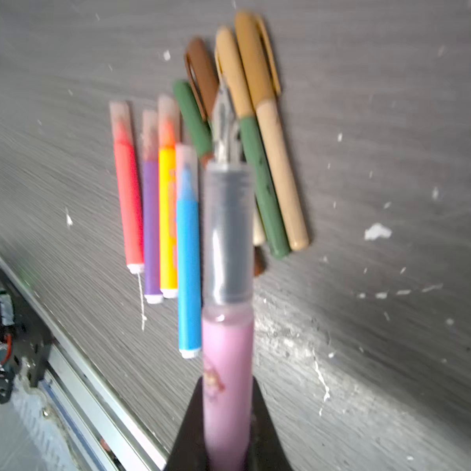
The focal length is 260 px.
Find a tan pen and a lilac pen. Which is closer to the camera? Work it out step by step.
Tan pen: at (249, 23), depth ≈ 15.6 cm
Lilac pen: at (152, 293), depth ≈ 18.9 cm
Comparison: 15.6 < 18.9
Answer: tan pen
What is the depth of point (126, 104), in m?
0.222
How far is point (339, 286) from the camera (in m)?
0.136
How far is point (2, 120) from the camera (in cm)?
37.5
